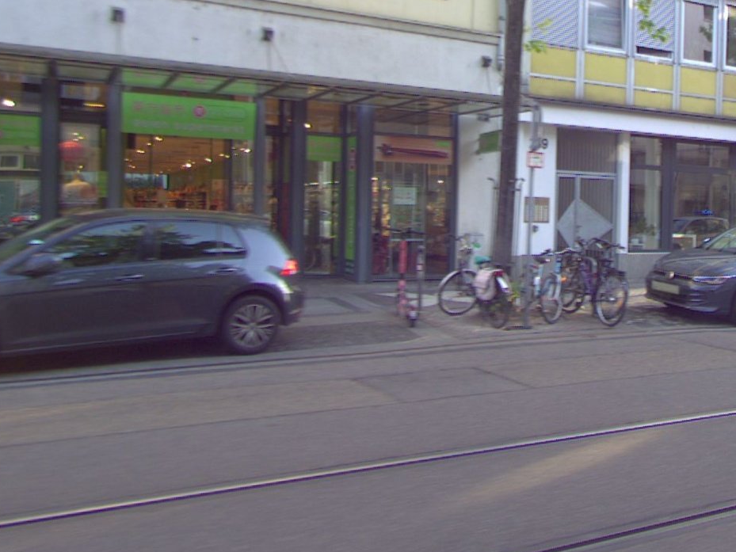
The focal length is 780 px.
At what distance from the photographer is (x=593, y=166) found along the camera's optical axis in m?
16.7

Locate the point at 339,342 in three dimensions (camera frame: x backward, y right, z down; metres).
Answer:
(-9.07, -0.29, 0.71)

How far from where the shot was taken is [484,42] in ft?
47.6

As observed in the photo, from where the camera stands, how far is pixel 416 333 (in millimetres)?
9491

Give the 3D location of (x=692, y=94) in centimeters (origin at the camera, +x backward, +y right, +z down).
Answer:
(-1642, 726, -390)

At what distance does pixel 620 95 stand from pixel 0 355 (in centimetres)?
1228

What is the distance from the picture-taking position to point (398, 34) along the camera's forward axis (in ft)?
45.7

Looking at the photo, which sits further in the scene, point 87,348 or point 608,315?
point 608,315

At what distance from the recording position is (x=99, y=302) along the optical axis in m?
8.05

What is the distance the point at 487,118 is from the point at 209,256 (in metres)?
7.77

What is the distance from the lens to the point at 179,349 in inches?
348

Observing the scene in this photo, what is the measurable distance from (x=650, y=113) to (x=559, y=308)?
6792mm

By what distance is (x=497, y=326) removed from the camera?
32.7 feet

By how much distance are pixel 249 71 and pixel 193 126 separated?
2.13 m

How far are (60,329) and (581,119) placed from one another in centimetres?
1063

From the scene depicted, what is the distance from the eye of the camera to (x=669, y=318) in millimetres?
10634

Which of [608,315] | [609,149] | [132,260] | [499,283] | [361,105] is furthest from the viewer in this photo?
[609,149]

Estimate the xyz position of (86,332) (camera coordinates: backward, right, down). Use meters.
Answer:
(-8.09, -2.60, 0.49)

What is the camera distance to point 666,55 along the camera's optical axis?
16.0 m

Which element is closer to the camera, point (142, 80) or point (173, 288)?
point (173, 288)

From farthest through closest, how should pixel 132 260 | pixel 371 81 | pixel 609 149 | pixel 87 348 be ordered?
pixel 609 149
pixel 371 81
pixel 87 348
pixel 132 260

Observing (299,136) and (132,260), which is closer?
(132,260)

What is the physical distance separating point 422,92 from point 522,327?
14.3ft
